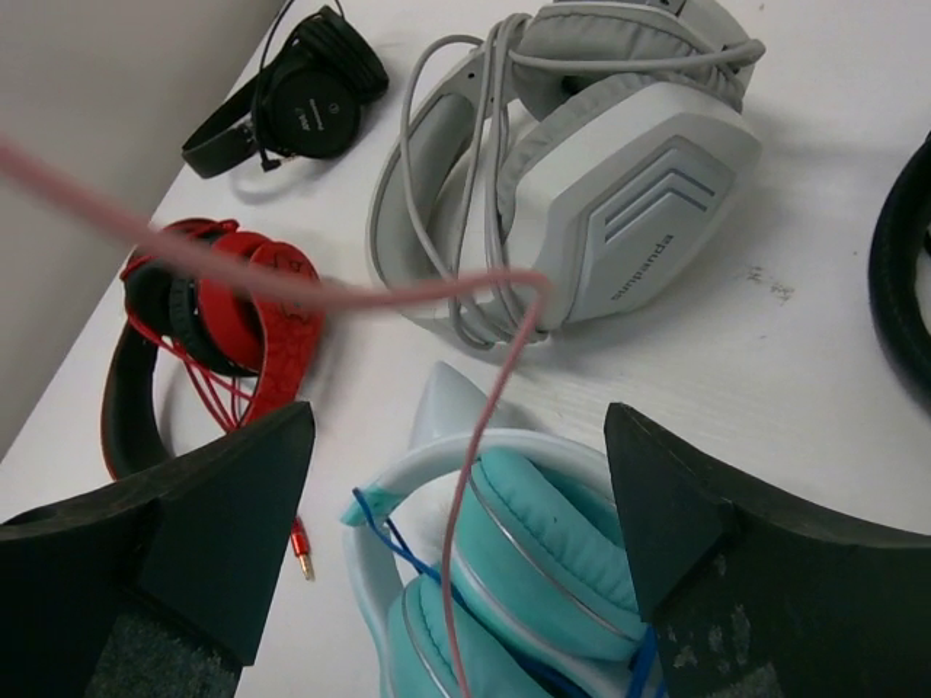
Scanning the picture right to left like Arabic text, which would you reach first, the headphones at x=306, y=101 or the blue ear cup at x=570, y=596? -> The blue ear cup.
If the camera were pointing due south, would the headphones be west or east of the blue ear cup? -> East.
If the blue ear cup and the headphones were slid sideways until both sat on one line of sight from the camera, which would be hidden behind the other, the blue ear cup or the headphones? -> The headphones.
